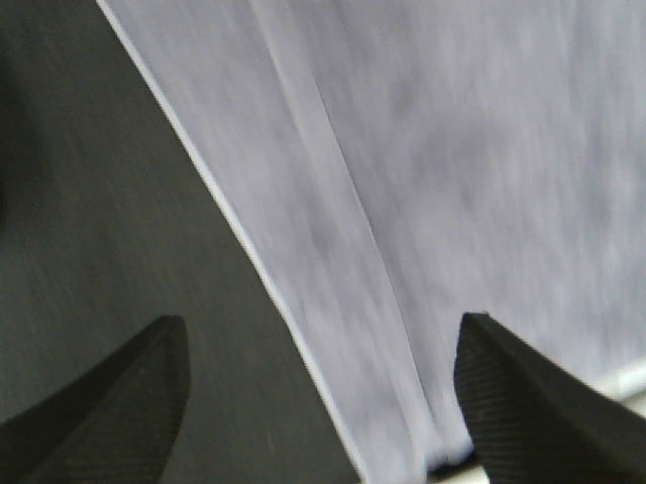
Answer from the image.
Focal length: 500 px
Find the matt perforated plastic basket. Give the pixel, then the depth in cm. Matt perforated plastic basket not found
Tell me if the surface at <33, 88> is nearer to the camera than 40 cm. Yes
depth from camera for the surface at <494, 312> 29.5 cm
